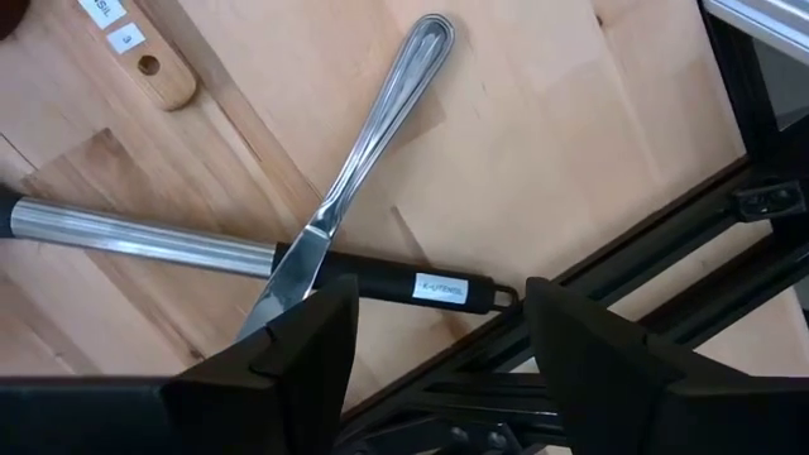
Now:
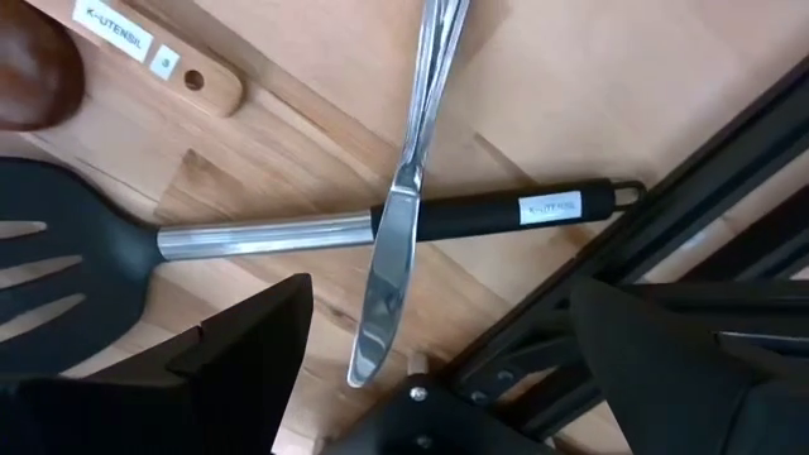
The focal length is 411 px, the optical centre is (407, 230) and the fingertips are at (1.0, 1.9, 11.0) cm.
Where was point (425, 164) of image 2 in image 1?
[341, 218]
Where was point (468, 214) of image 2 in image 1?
[368, 273]
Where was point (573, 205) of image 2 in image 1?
[460, 292]
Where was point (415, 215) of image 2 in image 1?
[320, 260]
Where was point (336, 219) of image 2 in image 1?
[238, 244]
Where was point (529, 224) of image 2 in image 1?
[419, 299]
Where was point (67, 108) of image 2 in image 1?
out of view
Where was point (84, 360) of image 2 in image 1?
out of view
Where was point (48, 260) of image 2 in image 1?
out of view
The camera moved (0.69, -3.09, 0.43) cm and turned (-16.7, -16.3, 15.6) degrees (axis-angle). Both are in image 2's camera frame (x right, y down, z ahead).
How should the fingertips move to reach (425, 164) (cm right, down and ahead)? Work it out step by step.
Same point in image 1: (341, 218)
Lens distortion: small
Without the rotation = (341, 218) rotated by (16.7, 16.3, -15.6) degrees = (440, 98)
Shift in y = 98 - 164 = -66 px
Pixels from centre = 98 - 230 = -132 px
Depth = (focal length * move down - pixels from centre * move ahead) / shift = (411 * (-3.09) - (-132) * 0.43) / (-66) = (-1269.99 - (-56.76)) / (-66) = -1213.23 / (-66) = 18.4 cm
Right of the camera = (x - centre x) * depth / focal length = (425 - 407) * 18.4 / 411 = 0.8 cm
Down from the camera = (y - centre y) * depth / focal length = (164 - 230) * 18.4 / 411 = -3.0 cm
Offset = (right, down, depth) - fingertips = (0.8, -3.0, 18.4) - (1.0, 1.9, 11.0) = (-0.2, -4.9, 7.4) cm
Would closing now pinch that exact spot? no
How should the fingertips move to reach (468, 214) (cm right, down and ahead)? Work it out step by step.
Same point in image 1: (368, 273)
Lens distortion: small
Without the rotation = (368, 273) rotated by (16.7, 16.3, -15.6) degrees = (482, 145)
Shift in y = 145 - 214 = -69 px
Pixels from centre = 145 - 230 = -85 px
Depth = (focal length * move down - pixels from centre * move ahead) / shift = (411 * (-3.09) - (-85) * 0.43) / (-69) = (-1269.99 - (-36.55)) / (-69) = -1233.44 / (-69) = 17.9 cm
Right of the camera = (x - centre x) * depth / focal length = (468 - 407) * 17.9 / 411 = 2.7 cm
Down from the camera = (y - centre y) * depth / focal length = (214 - 230) * 17.9 / 411 = -0.7 cm
Offset = (right, down, depth) - fingertips = (2.7, -0.7, 17.9) - (1.0, 1.9, 11.0) = (1.7, -2.6, 6.9) cm
Would closing now pinch that exact spot? no
